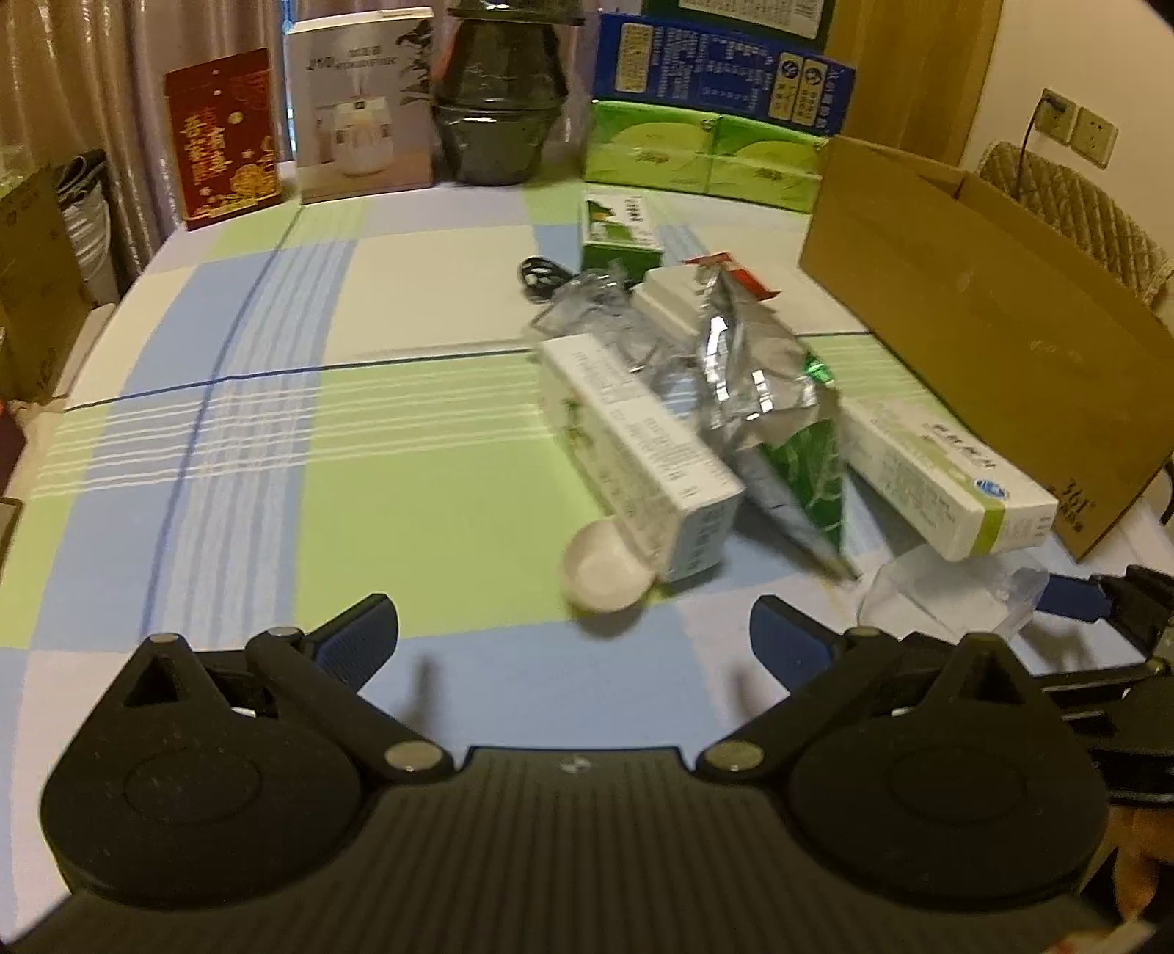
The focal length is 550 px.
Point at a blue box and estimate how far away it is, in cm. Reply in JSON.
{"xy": [723, 78], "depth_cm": 42.5}
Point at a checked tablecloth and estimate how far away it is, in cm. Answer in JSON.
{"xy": [294, 412], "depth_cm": 26.0}
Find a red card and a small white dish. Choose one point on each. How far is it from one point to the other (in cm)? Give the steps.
Red card: at (221, 133), depth ≈ 34.7 cm
Small white dish: at (606, 569), depth ≈ 21.1 cm
Offset in the image plane ≈ 47.4 cm
Depth offset = 34.7 - 21.1 = 13.6 cm
Straight-line distance = √(offset in the image plane² + depth offset²) = √(47.4² + 13.6²) = 49.3 cm
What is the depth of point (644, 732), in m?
0.169
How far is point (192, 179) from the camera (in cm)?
36.4
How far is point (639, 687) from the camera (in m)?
0.180
